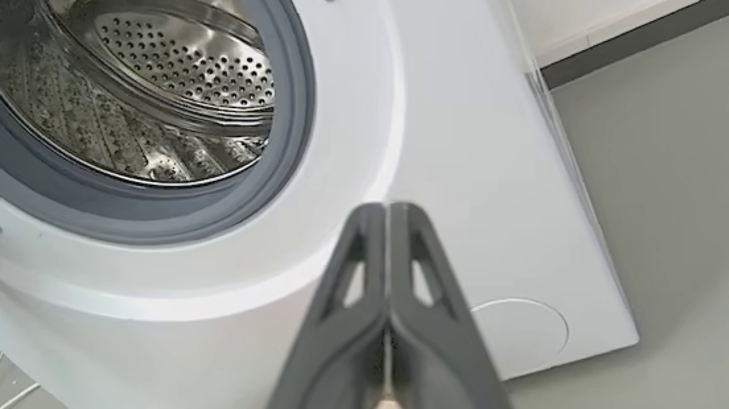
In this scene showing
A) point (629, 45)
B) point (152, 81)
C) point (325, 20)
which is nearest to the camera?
point (325, 20)

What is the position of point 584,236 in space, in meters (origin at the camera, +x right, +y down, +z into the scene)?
(0.186, 0.027, 0.553)

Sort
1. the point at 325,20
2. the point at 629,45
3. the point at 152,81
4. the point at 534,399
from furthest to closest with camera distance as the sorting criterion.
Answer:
the point at 629,45 > the point at 152,81 > the point at 534,399 > the point at 325,20

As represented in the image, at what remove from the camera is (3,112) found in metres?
0.610

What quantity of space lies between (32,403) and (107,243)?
74.9 cm

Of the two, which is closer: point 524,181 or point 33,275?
point 524,181

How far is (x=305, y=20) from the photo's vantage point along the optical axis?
1.560 feet

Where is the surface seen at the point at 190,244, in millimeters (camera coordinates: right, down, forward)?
(-163, 37, 614)

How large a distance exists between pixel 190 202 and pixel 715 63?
777 mm

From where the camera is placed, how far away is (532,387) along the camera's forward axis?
2.276ft

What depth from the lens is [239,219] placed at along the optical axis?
1.940 feet

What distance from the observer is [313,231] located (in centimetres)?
58.9

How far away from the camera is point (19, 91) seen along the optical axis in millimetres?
652

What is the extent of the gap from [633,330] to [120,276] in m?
0.498

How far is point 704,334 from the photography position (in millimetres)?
639

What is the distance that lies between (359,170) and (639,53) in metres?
0.722

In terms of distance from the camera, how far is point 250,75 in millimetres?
902

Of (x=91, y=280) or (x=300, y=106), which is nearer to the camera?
(x=300, y=106)

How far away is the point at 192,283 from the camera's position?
641 mm

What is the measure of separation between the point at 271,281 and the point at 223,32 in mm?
407

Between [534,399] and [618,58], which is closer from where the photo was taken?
[534,399]

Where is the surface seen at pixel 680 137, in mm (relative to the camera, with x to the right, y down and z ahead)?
(422, -89, 864)

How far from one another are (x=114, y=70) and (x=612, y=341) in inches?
28.49
